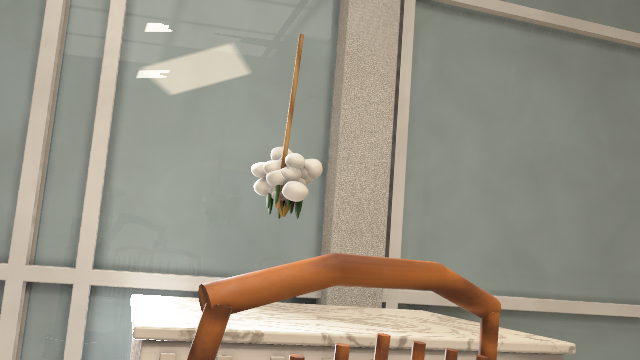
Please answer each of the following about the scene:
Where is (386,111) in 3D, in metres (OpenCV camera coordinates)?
(0.292, -0.301, 2.620)

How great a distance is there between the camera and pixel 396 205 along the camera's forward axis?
2675 mm

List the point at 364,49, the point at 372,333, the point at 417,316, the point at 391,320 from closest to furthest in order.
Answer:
the point at 372,333 < the point at 391,320 < the point at 417,316 < the point at 364,49

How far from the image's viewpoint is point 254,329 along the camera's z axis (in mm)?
1377

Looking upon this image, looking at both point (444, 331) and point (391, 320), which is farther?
point (391, 320)

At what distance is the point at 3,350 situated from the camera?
7.024 feet

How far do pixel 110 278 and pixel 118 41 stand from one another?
3.065 feet

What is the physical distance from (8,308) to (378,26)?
6.130ft

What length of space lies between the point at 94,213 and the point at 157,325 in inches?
43.72

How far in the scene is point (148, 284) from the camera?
2.316 m

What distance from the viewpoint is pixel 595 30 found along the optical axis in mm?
3132

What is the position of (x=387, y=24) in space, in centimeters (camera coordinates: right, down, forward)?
(30.2, -69.6, 266.7)

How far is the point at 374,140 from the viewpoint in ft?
8.489

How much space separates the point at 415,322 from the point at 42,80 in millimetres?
1642

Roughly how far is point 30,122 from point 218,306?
1.989 meters

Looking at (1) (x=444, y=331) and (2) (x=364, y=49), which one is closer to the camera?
(1) (x=444, y=331)

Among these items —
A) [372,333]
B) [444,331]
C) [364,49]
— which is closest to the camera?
[372,333]

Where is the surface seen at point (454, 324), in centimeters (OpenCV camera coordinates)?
(43.2, 46.4, 191.4)

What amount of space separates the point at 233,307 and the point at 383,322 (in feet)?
4.237

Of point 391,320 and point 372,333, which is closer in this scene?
point 372,333

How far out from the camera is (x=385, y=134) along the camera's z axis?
260.7 centimetres

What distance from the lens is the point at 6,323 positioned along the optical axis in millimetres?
2153

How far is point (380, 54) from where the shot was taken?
2.640 metres
